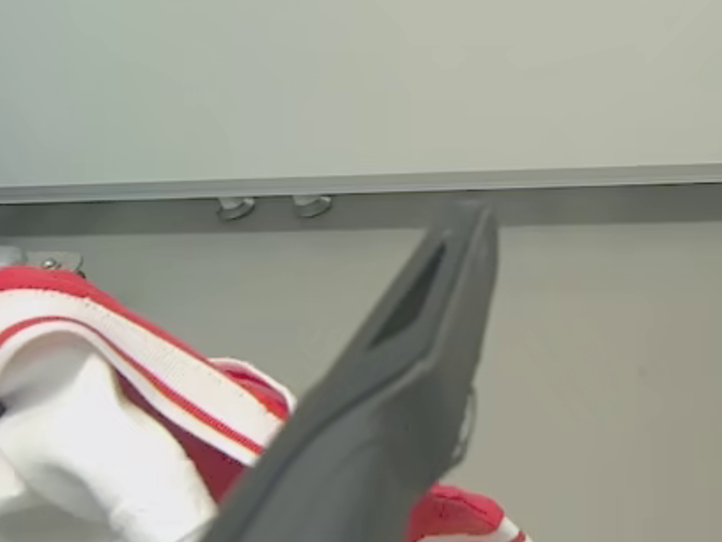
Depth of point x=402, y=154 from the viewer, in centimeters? 81.6
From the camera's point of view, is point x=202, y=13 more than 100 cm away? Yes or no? No
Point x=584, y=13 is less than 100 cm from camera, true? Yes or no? Yes
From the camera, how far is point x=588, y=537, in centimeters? 57.5
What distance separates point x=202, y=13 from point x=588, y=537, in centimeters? 52.7
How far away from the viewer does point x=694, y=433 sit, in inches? 23.7
